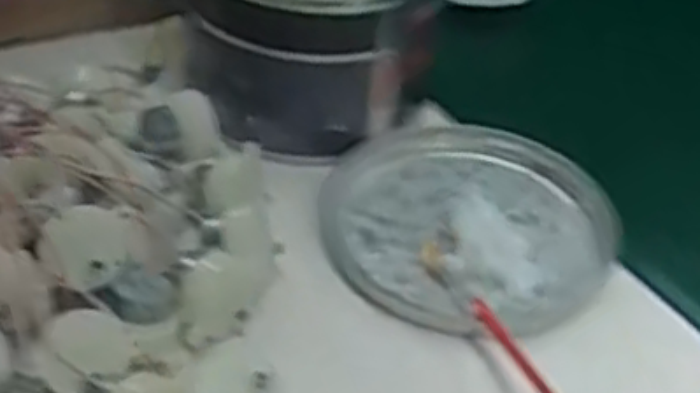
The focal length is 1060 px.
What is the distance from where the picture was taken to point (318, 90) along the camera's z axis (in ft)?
1.61

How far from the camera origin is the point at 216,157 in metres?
0.47

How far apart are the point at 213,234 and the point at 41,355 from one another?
9.1 centimetres

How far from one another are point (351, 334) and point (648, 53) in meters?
0.42

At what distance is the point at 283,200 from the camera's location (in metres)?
0.48

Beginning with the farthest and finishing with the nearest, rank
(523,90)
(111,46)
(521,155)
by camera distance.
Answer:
(523,90) → (111,46) → (521,155)

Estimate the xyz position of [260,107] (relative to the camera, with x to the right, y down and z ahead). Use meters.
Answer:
(-0.043, -0.043, 0.510)

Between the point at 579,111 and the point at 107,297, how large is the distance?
457 mm

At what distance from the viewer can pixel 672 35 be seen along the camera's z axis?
750 millimetres

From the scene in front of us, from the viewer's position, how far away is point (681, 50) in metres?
0.76

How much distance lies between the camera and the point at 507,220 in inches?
19.48

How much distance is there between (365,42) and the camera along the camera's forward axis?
1.564ft

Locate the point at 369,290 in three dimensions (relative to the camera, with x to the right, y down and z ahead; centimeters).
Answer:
(0.8, 3.9, 45.0)

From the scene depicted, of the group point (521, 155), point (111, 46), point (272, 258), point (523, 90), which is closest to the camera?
point (272, 258)

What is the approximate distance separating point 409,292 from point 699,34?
402mm

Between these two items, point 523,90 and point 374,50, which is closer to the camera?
point 374,50

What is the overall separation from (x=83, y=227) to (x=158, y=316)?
0.04 metres

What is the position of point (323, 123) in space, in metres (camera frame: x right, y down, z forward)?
(-0.013, -0.035, 0.505)

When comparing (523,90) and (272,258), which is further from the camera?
(523,90)

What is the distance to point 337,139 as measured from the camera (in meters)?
0.51

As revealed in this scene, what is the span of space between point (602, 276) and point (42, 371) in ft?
0.78

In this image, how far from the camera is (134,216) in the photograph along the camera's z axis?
0.41m
